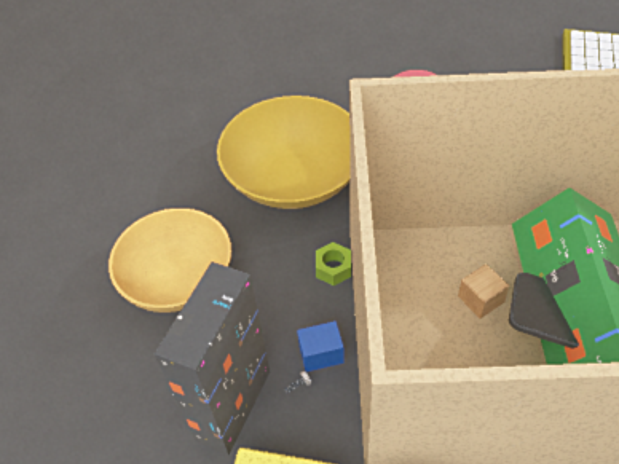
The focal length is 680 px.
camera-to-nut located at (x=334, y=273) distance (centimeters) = 73.4
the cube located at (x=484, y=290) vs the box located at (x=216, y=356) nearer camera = box
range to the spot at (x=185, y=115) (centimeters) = 92.7
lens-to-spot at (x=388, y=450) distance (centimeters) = 53.5
